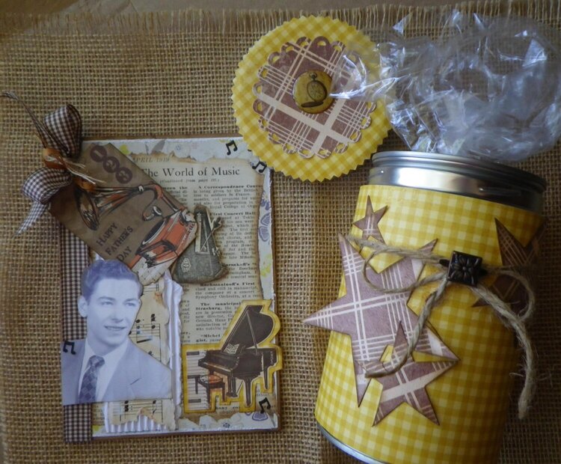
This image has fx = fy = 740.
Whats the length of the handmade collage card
~16.7 centimetres

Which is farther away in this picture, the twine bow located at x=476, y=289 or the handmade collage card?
the handmade collage card

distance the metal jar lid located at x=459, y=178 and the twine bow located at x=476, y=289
~5.2 centimetres

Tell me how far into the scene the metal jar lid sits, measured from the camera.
~34.4 centimetres

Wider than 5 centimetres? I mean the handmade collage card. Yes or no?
yes

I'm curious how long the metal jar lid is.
~8.1 centimetres

